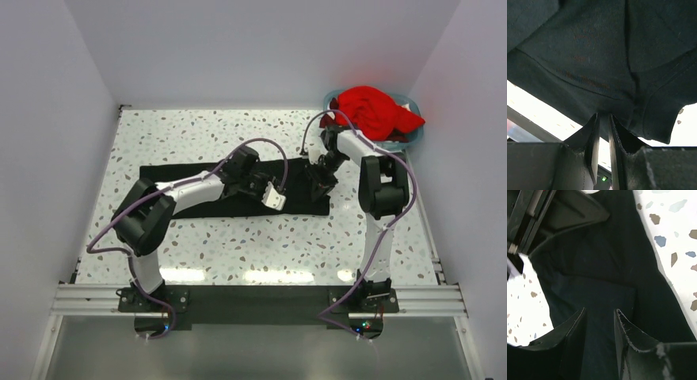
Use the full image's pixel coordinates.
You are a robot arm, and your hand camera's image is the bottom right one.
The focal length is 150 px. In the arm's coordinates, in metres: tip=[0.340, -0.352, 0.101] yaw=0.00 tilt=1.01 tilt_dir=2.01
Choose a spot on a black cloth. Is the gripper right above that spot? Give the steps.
Black cloth: pixel (606, 265)
Going straight down, the gripper lands at: (633, 305)
Gap right in the picture ≈ -0.044 m
Gap up in the picture ≈ 0.059 m
Picture right, in the arm's axes = (cos(yaw), sin(yaw)) = (cos(0.00), sin(0.00)) = (1.000, 0.000)
Picture up, in the arm's axes = (-sin(yaw), cos(yaw)) = (0.000, 1.000)
Move = gap right × picture right + gap up × picture up = -0.044 × (1.000, 0.000) + 0.059 × (0.000, 1.000) = (-0.044, 0.059) m
Goal = tip + move = (0.340, -0.352) + (-0.044, 0.059) = (0.296, -0.293) m
Length of the move = √((-0.044)² + 0.059²) = 0.074 m
Lined up (within 0.02 m)? 0.074 ≥ 0.02, so no
